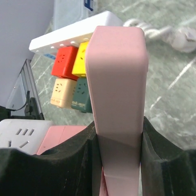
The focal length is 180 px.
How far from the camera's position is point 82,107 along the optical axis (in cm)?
29.6

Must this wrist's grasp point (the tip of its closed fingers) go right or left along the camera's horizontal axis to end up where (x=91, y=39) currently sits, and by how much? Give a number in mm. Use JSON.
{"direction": "left", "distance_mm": 24}

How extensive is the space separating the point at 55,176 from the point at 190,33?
21.5 centimetres

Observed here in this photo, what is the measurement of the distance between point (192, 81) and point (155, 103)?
0.064 m

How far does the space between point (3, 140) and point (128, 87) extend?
14.6 cm

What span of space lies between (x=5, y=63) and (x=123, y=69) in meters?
0.751

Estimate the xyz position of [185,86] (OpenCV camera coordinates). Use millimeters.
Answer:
(118, -15, 223)

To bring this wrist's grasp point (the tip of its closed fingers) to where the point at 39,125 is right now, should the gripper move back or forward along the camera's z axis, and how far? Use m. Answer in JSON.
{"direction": "forward", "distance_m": 0.038}

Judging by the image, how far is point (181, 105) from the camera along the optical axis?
224 mm

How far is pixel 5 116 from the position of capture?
50.2 centimetres

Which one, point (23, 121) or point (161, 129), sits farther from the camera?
point (161, 129)

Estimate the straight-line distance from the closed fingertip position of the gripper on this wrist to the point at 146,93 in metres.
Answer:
0.139

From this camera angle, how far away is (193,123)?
0.208 m

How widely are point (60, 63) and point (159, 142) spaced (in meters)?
0.320

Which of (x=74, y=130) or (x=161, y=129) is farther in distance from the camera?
(x=161, y=129)

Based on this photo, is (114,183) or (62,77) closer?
(114,183)

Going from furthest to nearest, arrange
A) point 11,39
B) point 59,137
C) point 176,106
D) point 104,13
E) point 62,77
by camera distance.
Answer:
point 11,39, point 62,77, point 104,13, point 176,106, point 59,137

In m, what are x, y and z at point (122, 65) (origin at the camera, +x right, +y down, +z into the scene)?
(0.011, -0.014, 0.075)

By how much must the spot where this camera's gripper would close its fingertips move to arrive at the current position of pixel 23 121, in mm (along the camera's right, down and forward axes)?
(-94, 6, 45)

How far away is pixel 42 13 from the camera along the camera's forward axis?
635mm

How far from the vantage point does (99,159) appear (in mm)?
99

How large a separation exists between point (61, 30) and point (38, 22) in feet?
1.155

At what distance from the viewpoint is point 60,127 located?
0.180m

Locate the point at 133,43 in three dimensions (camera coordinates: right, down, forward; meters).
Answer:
(0.016, -0.025, 0.080)

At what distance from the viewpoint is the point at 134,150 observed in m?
0.111

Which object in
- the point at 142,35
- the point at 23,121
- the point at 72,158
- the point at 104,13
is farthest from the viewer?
the point at 104,13

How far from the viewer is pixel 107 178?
0.136 metres
